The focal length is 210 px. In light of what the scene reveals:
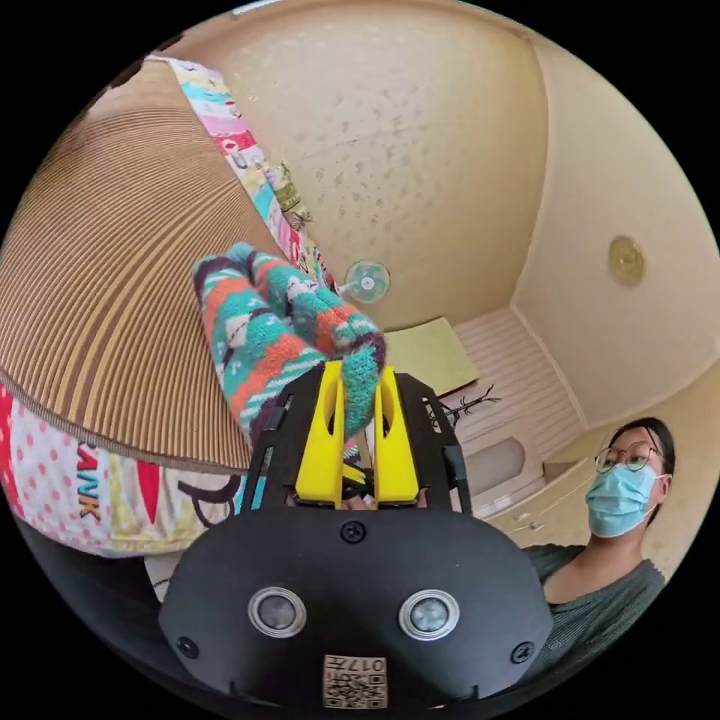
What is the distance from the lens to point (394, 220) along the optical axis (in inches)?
73.81

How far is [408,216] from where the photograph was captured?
1.846 m

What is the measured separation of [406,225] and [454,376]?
2128 mm

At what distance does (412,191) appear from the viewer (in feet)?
5.310

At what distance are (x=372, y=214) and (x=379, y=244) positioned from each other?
0.355 metres

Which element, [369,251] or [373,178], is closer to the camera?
[373,178]

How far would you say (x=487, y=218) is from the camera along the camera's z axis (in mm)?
1918

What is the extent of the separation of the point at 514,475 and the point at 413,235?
11.494 ft

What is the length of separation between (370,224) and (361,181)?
1.509ft

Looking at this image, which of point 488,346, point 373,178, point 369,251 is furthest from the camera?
point 488,346

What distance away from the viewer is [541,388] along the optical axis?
2.776 m

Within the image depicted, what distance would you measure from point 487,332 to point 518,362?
76.9 centimetres

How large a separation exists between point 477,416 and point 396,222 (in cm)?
283.5

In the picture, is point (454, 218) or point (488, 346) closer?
point (454, 218)

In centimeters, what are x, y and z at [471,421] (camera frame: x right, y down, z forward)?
(164.3, 82.1, 289.2)

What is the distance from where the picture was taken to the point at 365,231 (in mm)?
1926

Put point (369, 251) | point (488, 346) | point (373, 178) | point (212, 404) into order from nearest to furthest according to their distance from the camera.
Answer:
point (212, 404)
point (373, 178)
point (369, 251)
point (488, 346)

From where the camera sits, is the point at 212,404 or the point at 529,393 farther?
the point at 529,393

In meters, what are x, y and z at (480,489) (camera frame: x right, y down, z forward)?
(1.707, 1.762, 2.489)

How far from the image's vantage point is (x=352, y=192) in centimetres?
155.0

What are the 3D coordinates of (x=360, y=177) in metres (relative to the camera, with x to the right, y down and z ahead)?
(-0.017, -1.694, 1.441)

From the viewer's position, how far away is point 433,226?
1.984 metres

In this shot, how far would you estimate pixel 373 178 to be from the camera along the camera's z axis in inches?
57.97
